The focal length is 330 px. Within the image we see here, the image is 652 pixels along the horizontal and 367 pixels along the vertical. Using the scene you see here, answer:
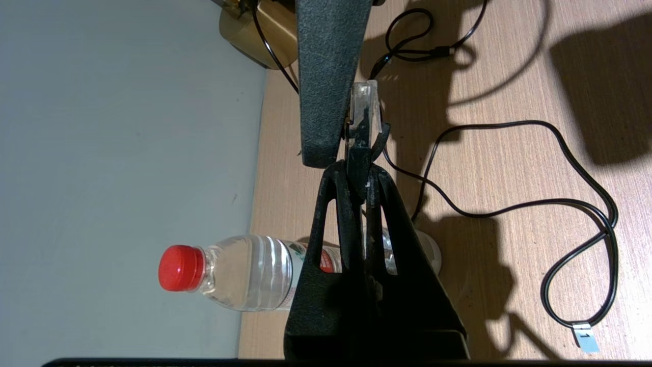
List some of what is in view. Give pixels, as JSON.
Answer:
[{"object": "ethernet cable", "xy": [510, 207]}, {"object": "clear clip connector", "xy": [365, 105]}]

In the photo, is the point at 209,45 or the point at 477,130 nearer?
the point at 477,130

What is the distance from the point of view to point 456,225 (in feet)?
1.056

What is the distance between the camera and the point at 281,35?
0.545 meters

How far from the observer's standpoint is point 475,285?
0.298 metres

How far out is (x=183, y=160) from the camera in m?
0.491

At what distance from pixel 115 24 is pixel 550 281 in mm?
581

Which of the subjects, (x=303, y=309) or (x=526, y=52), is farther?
(x=526, y=52)

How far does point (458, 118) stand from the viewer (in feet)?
1.139

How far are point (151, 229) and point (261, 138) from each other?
9.52 inches

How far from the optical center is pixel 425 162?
361 mm

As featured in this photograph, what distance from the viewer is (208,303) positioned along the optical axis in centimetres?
47.9

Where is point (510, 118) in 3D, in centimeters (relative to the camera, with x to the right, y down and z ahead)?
(17.6, -6.7, 31.3)

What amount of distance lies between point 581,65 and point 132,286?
526 mm

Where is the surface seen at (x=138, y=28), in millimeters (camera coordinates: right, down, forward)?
(-266, -229, 475)

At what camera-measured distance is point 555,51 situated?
0.983 ft

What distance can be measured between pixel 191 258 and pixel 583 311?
0.955 feet

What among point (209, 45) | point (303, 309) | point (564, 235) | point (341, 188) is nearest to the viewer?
point (303, 309)
